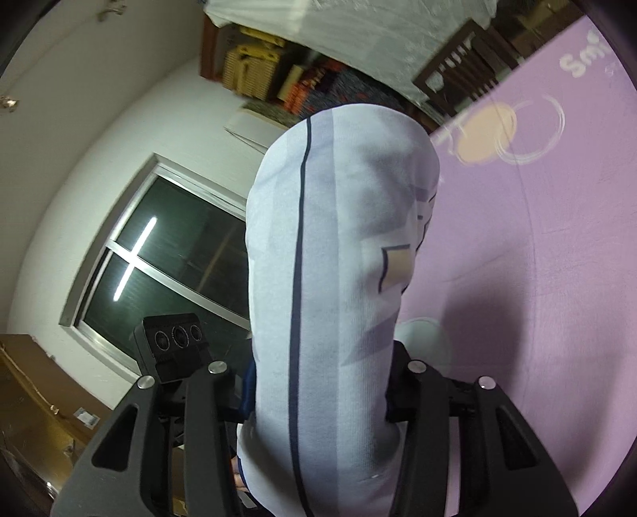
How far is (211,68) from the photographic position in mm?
1238

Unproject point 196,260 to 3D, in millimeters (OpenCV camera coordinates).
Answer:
(-674, -1, 1276)

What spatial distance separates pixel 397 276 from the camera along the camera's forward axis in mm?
77

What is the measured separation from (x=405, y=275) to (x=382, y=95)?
4.476 ft

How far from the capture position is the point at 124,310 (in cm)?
108.0

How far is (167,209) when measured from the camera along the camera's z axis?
1.245 metres

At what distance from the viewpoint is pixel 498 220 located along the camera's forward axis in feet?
0.838

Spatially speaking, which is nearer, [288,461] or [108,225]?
[288,461]

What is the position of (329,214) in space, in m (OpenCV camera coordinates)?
(0.005, -0.015, 0.078)

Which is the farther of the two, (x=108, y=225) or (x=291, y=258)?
(x=108, y=225)

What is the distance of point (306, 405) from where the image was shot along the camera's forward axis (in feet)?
0.216

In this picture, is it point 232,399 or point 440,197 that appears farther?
point 440,197

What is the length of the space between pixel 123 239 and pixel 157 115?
86.0 centimetres

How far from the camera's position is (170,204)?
125.4 cm

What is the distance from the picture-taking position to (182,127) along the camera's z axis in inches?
48.66

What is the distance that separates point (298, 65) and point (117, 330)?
6.359ft

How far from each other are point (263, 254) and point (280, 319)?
0.023 metres

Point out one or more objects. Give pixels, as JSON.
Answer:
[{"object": "blanket", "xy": [538, 239]}, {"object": "dark window", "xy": [171, 255]}]
